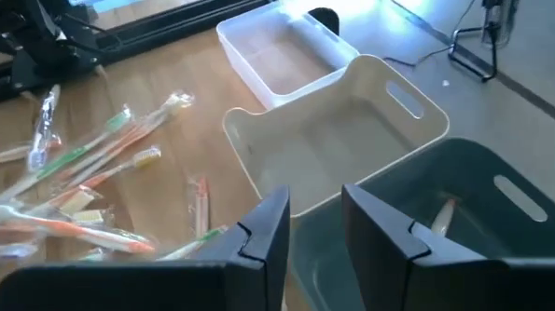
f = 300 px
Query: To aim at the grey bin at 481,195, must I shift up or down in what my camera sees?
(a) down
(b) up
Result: a
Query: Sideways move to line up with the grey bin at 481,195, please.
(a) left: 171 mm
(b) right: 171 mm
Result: b
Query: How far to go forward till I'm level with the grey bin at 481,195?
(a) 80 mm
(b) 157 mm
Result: b
